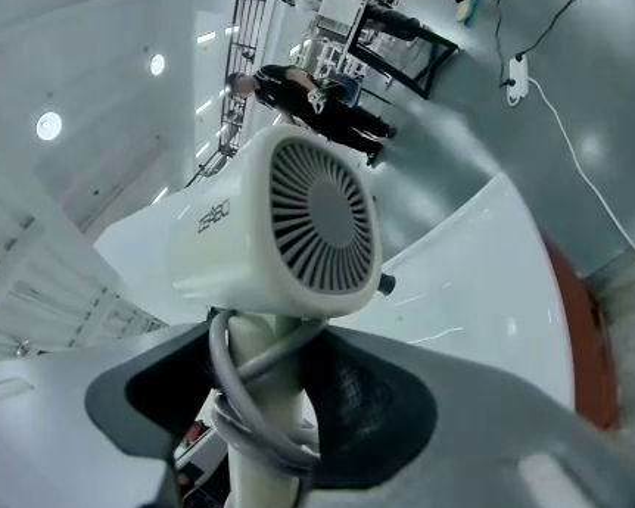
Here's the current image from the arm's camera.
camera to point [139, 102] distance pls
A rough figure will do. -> 13 ft
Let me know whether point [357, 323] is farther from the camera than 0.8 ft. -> yes
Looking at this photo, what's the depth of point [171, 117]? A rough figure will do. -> 18 ft
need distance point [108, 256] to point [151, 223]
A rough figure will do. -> 3 ft
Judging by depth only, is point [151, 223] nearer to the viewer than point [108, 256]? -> no
